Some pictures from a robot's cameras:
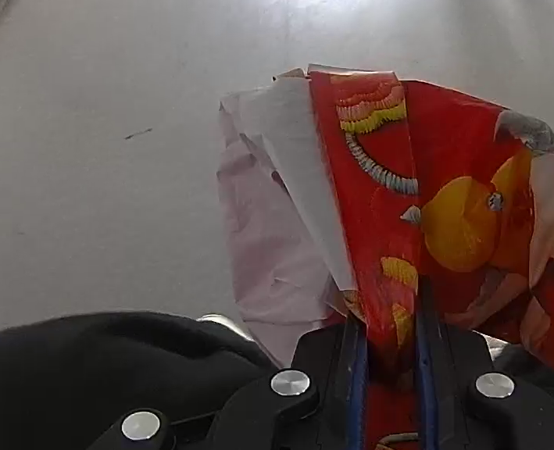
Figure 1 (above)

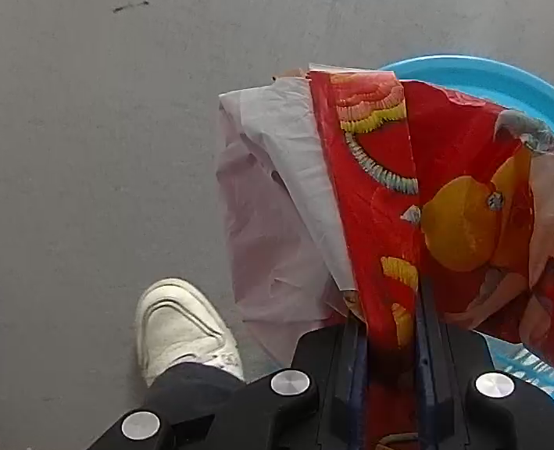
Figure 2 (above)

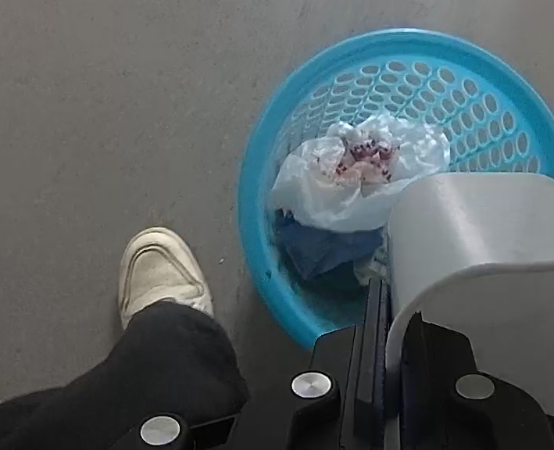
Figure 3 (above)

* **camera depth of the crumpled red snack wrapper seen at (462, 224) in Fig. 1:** 11 centimeters
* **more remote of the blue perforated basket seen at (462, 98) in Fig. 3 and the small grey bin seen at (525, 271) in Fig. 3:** the blue perforated basket
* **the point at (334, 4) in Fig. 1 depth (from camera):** 90 centimeters
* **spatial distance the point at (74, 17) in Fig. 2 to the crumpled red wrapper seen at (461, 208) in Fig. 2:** 60 centimeters
